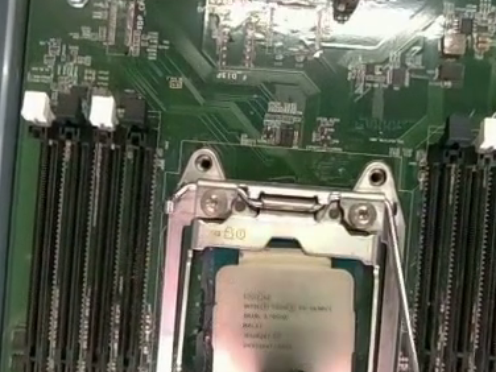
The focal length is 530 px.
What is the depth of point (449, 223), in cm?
16.6
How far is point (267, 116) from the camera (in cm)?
17.2
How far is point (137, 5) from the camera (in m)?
0.17
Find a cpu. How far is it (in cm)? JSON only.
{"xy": [277, 309], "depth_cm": 16.2}
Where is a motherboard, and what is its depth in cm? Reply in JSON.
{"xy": [264, 38], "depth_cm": 17.2}
